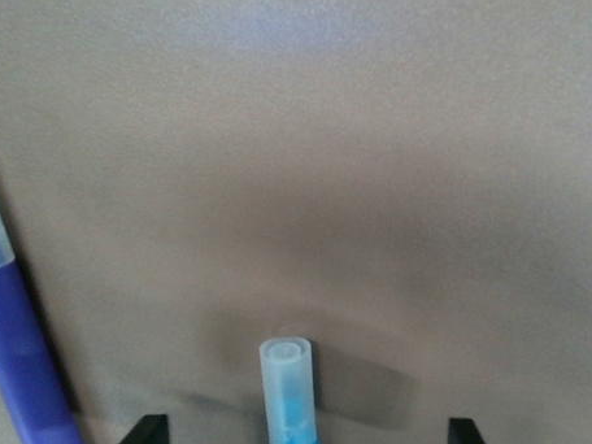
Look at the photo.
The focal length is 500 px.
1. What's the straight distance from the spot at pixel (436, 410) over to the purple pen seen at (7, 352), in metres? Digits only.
0.133
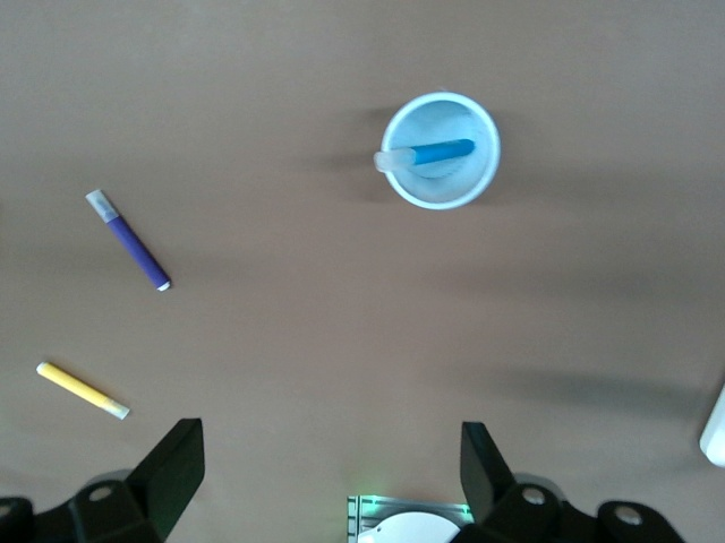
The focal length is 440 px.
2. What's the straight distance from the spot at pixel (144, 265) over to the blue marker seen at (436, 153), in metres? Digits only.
0.358
